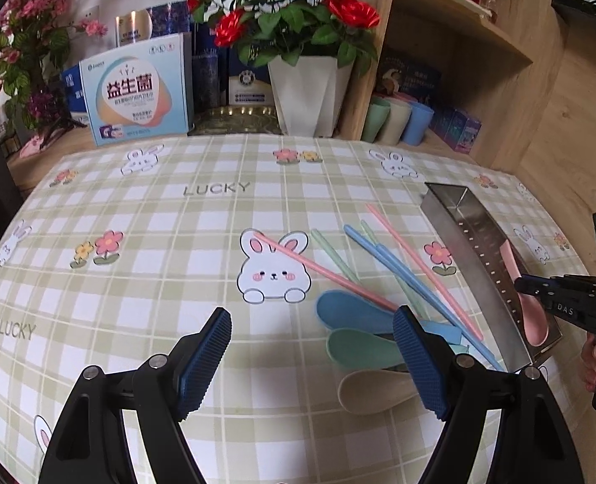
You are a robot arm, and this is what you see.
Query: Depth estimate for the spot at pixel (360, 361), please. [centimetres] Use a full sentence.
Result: The distance between the lens and the spot at pixel (360, 361) is 18.1 centimetres.
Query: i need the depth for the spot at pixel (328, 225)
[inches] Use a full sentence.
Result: Along the camera's viewing axis, the spot at pixel (328, 225) is 12.1 inches out.
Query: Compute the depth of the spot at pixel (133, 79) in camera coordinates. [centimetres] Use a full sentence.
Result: Looking through the camera, the spot at pixel (133, 79) is about 38.6 centimetres away.
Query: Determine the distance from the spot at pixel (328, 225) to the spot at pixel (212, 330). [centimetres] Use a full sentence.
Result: Taking depth into account, the spot at pixel (328, 225) and the spot at pixel (212, 330) are 23.5 centimetres apart.
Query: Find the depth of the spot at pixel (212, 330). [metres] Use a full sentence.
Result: In this image, the depth of the spot at pixel (212, 330) is roughly 0.090 metres.
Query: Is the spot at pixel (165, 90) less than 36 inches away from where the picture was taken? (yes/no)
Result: yes
